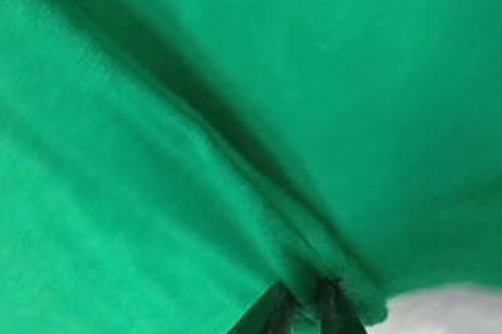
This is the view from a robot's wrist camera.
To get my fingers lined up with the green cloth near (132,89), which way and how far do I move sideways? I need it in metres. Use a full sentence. The left/right displacement of the green cloth near (132,89) relative to the tool tip is 0.036 metres to the left.
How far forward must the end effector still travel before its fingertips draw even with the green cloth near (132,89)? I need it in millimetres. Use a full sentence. Only counting the approach direction, the green cloth near (132,89) is forward of the fingertip plane by 24 millimetres.
